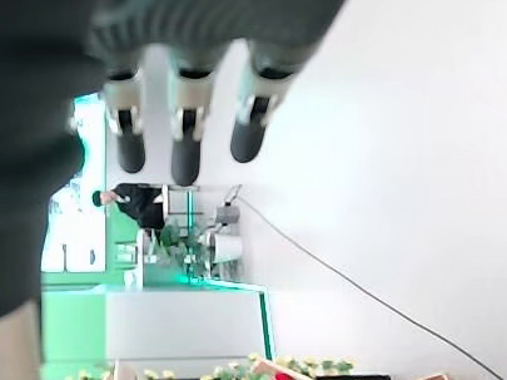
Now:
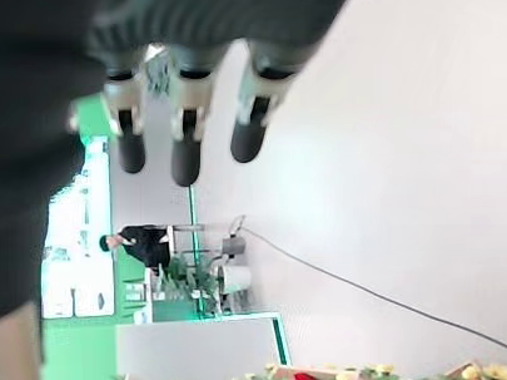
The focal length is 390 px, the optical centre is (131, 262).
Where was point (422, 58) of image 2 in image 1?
[439, 54]
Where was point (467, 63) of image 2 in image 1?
[484, 70]
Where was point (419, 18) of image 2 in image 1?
[442, 8]
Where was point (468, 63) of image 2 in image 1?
[485, 70]
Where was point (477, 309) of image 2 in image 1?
[456, 322]
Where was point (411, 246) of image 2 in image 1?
[401, 248]
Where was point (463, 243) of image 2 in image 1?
[452, 257]
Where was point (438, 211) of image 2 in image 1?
[433, 219]
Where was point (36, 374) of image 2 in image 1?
on the gripper
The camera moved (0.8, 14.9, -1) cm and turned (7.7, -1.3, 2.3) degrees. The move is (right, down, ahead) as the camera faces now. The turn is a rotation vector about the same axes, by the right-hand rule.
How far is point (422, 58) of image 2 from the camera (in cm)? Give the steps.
Same point in image 1: (439, 54)
Lens distortion: small
Corrected for the turn = (439, 54) rotated by (-7.7, 1.3, -2.3) degrees = (427, 103)
Disparity in y = 103 − 58 = 45 px
Pixels from centre = 103 − 262 = -159 px
Depth = (focal length × move down − pixels from centre × move ahead) ÷ disparity = (390 × 14.9 − (-159) × (-1)) ÷ 45 = (5811 − 159) ÷ 45 = 5652 ÷ 45 = 125.6 cm
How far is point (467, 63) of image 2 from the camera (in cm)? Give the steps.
Same point in image 1: (484, 70)
Lens distortion: small
Corrected for the turn = (484, 70) rotated by (-7.7, 1.3, -2.3) degrees = (473, 115)
Disparity in y = 115 − 63 = 52 px
Pixels from centre = 115 − 262 = -147 px
Depth = (focal length × move down − pixels from centre × move ahead) ÷ disparity = (390 × 14.9 − (-147) × (-1)) ÷ 52 = (5811 − 147) ÷ 52 = 5664 ÷ 52 = 108.9 cm
